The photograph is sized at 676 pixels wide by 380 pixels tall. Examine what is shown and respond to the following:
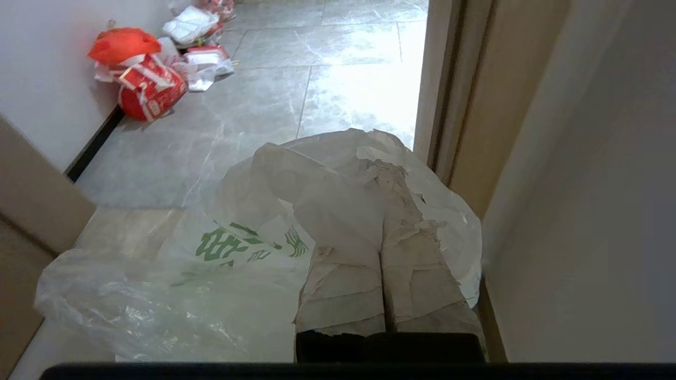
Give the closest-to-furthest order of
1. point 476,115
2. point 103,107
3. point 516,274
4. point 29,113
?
point 476,115, point 516,274, point 29,113, point 103,107

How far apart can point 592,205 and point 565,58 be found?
6.74 inches

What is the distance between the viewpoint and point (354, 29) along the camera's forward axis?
1778 mm

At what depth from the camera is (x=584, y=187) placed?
40.7cm

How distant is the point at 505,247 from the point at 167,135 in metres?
1.236

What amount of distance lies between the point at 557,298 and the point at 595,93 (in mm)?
276

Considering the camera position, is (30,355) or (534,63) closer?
(534,63)

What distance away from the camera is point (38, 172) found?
90.5cm

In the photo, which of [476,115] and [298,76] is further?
[298,76]

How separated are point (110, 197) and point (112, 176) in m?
0.101

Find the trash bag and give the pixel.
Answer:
[253, 264]

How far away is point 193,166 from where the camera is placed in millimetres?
1197

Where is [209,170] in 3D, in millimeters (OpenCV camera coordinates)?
(-444, -76, 1174)

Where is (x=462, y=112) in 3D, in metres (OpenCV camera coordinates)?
(0.165, -0.106, 0.455)

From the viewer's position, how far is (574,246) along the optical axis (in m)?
0.431

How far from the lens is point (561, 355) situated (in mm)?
471

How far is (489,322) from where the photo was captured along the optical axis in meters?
0.747

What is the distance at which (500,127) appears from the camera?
1.477ft
